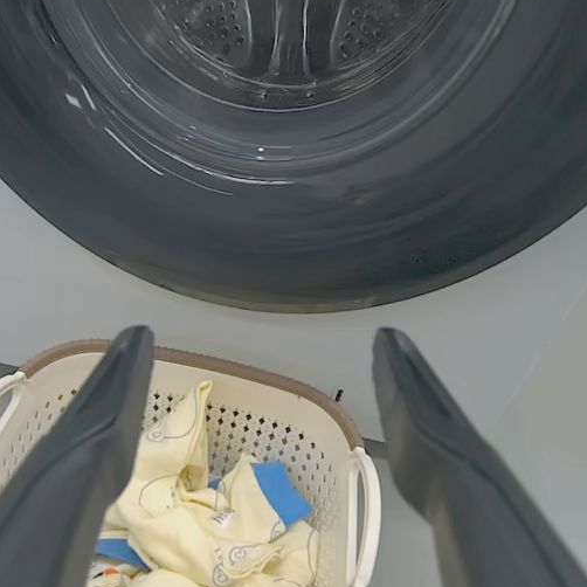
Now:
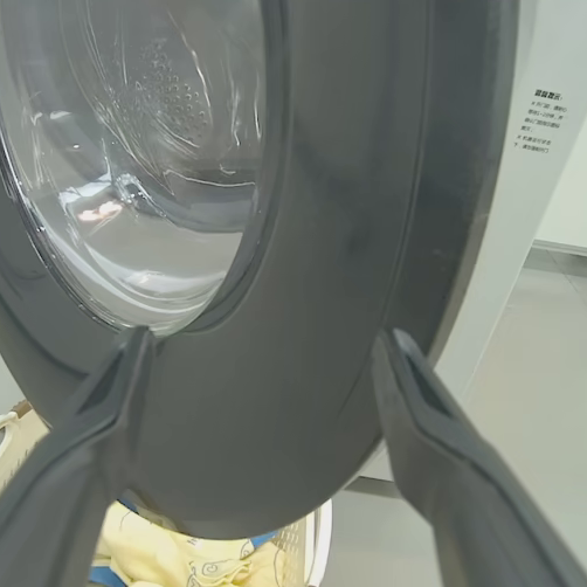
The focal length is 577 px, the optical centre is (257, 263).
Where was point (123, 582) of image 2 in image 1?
[143, 562]
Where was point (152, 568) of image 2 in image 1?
[175, 552]
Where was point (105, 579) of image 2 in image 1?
[123, 554]
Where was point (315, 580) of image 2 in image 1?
[360, 585]
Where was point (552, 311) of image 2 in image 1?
out of view
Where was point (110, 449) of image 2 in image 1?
on the gripper
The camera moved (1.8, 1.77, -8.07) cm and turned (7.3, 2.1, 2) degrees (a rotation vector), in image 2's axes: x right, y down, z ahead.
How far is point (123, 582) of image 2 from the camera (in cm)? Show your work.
In image 1: (143, 562)
Lens distortion: small
Corrected for the turn = (143, 562) rotated by (-7.3, -2.1, -2) degrees = (124, 670)
Parallax in y = 670 - 582 = 88 px
Pixels from centre = 670 - 263 = 407 px
Depth = (focal length * move down - pixels from centre * move ahead) / parallax = (577 * 1.77 - 407 * (-8.07)) / 88 = (1021.29 - (-3284.49)) / 88 = 4305.78 / 88 = 48.9 cm
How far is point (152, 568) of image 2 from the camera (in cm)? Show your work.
In image 1: (175, 552)
Lens distortion: small
Corrected for the turn = (175, 552) rotated by (-7.3, -2.1, -2) degrees = (158, 656)
Parallax in y = 656 - 568 = 88 px
Pixels from centre = 656 - 263 = 393 px
Depth = (focal length * move down - pixels from centre * move ahead) / parallax = (577 * 1.77 - 393 * (-8.07)) / 88 = (1021.29 - (-3171.51)) / 88 = 4192.8 / 88 = 47.6 cm
